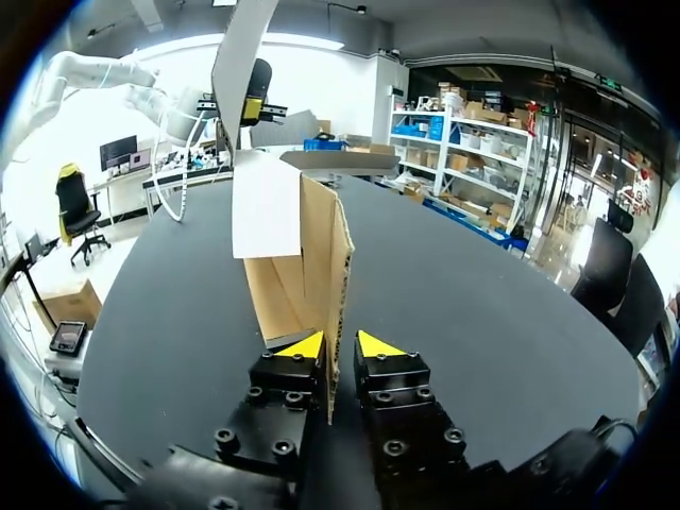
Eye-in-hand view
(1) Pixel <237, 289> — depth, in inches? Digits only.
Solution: 9.1
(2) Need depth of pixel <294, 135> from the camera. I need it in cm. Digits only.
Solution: 272.5
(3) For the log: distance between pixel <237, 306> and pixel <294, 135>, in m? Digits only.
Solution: 3.089
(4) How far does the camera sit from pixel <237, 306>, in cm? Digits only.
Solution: 20.7
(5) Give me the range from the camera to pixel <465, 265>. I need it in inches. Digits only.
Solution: 12.6
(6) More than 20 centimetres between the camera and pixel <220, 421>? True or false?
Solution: false
